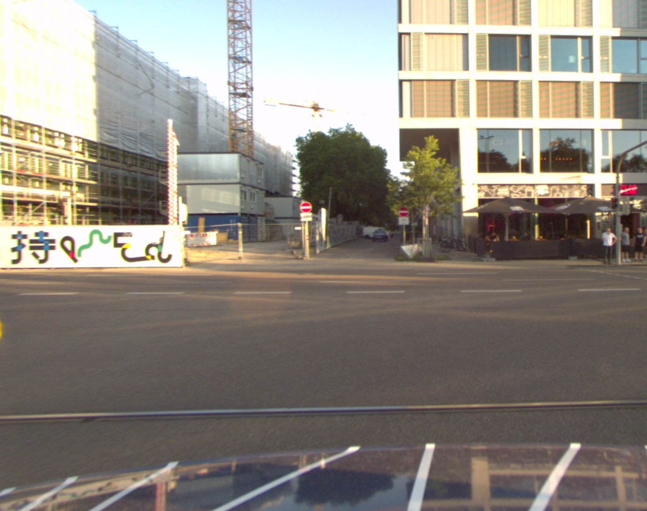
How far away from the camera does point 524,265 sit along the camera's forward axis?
1916 cm

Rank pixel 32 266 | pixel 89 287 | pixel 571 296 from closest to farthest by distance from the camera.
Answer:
pixel 571 296 < pixel 89 287 < pixel 32 266

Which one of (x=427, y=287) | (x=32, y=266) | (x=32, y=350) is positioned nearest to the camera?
(x=32, y=350)

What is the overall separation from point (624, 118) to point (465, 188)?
1184cm

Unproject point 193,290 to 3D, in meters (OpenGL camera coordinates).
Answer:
(-3.66, -1.01, -14.47)

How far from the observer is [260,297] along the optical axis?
12145 millimetres

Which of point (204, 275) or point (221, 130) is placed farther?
point (221, 130)

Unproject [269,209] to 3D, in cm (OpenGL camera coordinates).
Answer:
(-555, 545, -5285)

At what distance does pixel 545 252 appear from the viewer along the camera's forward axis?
2055cm

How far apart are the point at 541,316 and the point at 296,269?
14.9 m

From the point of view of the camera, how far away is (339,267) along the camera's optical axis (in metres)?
21.9

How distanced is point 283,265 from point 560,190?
1822cm

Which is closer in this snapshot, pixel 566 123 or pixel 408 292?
pixel 408 292

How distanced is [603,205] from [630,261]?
3.85 meters

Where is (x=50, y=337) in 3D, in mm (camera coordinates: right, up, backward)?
(-4279, -1305, -8545)

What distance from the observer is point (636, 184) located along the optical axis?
962 inches

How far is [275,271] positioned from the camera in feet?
69.2

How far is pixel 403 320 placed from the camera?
26.1 feet

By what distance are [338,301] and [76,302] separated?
674cm

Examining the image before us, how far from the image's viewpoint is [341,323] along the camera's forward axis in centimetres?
807

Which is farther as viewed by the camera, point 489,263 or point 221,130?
point 221,130

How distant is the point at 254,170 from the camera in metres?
46.0

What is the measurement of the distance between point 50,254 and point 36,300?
12.4 m
